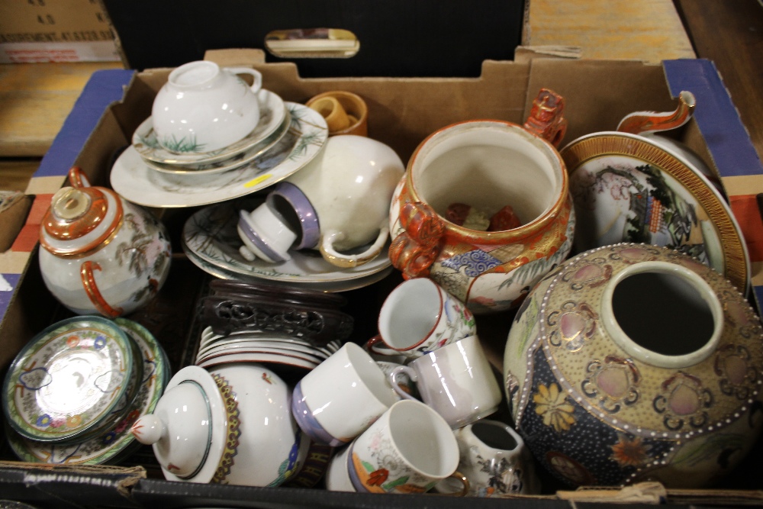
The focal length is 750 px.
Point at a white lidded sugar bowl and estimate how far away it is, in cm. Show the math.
Location: (225, 426)
Opposite edges: (138, 419), (309, 440)
Apparent span = √((309 - 138)² + (440 - 419)²) = 172 px
True span ≈ 12.0 cm
Depth = focal length × true span / apparent span = 750 × 12.0 / 172 = 52.3 cm
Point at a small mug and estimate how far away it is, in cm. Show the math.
Location: (404, 452)
Opposite edges: (330, 468), (457, 442)
Apparent span = √((457 - 330)² + (468 - 442)²) = 130 px
True span ≈ 8.9 cm
Depth = focal length × true span / apparent span = 750 × 8.9 / 130 = 51.3 cm
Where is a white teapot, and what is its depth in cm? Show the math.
Location: (101, 251)
Opposite edges: (55, 194), (145, 303)
Apparent span = √((145 - 55)² + (303 - 194)²) = 141 px
True span ≈ 11.0 cm
Depth = focal length × true span / apparent span = 750 × 11.0 / 141 = 58.5 cm
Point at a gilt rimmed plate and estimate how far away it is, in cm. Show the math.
Location: (225, 182)
Opposite edges: (121, 195), (324, 142)
Apparent span = √((324 - 121)² + (195 - 142)²) = 210 px
True span ≈ 17.0 cm
Depth = focal length × true span / apparent span = 750 × 17.0 / 210 = 60.7 cm
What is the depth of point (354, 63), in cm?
70.9
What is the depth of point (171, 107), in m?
0.59
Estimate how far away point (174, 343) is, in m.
0.66
